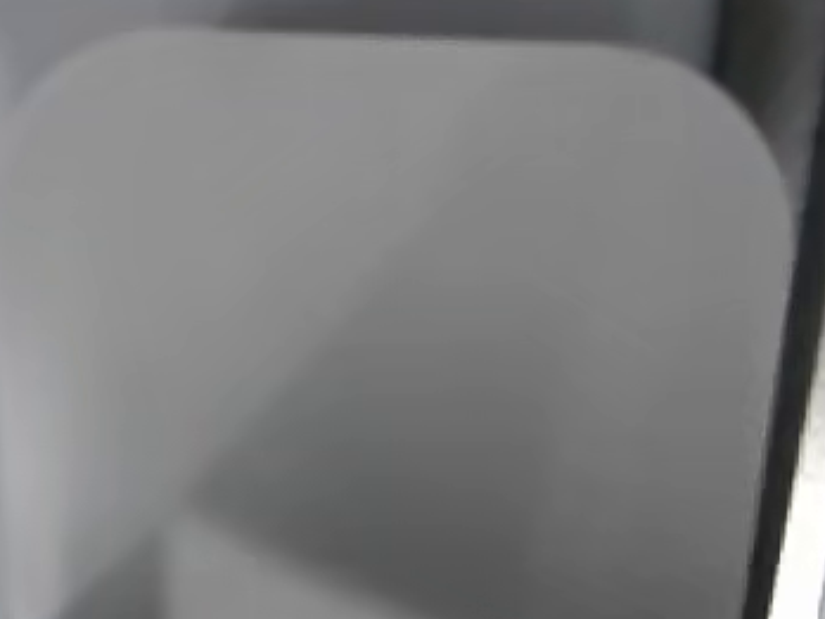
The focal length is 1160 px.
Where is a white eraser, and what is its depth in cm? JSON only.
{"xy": [387, 383], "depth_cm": 9.4}
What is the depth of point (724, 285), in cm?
9.0
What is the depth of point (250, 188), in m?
0.090
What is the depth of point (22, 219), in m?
0.092
